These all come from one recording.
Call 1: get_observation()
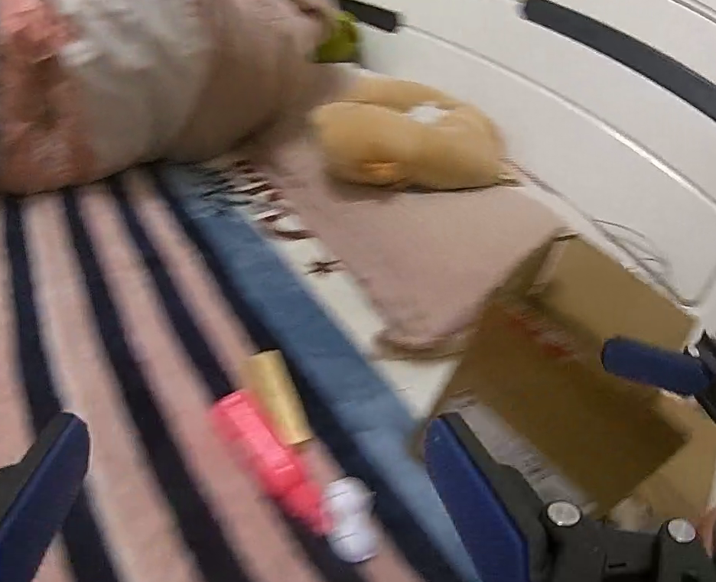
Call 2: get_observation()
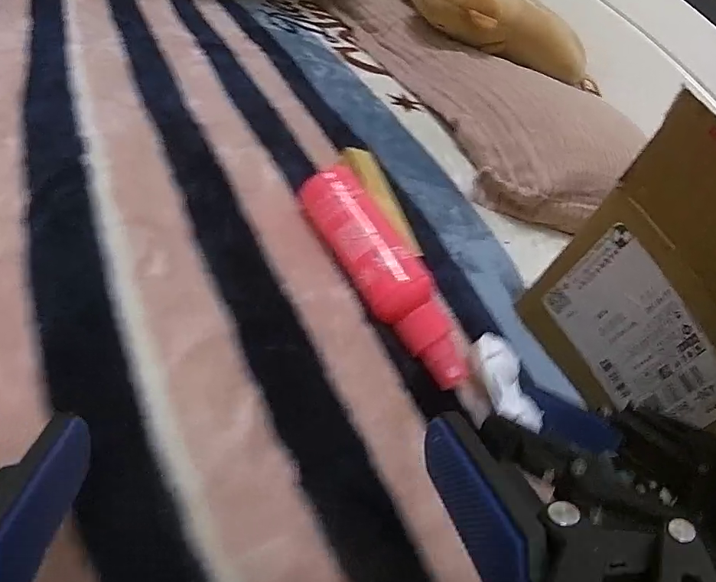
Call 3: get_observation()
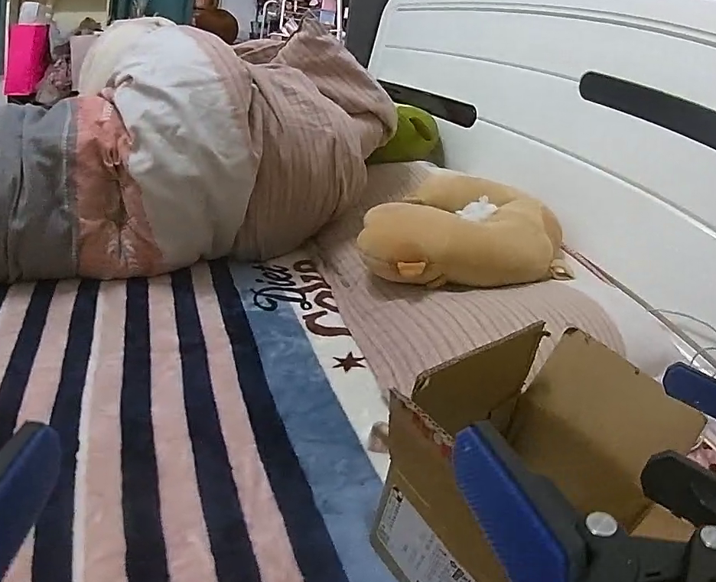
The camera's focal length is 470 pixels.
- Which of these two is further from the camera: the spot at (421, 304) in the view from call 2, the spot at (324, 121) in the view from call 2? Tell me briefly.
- Probably the spot at (324, 121) in the view from call 2.
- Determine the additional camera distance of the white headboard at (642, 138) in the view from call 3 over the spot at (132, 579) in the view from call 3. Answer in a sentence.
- The white headboard at (642, 138) in the view from call 3 is 38.1 cm farther back.
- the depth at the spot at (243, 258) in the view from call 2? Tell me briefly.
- 19.7 cm from the camera.
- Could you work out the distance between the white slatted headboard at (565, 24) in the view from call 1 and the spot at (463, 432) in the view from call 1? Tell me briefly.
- 84.9 cm or so.
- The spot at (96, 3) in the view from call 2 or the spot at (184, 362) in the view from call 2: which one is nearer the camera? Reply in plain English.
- The spot at (184, 362) in the view from call 2, by the look of it.
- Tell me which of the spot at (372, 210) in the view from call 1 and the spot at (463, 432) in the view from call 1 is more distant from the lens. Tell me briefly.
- The spot at (372, 210) in the view from call 1.
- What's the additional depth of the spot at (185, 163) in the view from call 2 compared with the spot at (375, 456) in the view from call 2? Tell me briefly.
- Around 5.2 cm, I think.
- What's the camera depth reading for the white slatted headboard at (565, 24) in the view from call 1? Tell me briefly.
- 68.6 cm from the camera.
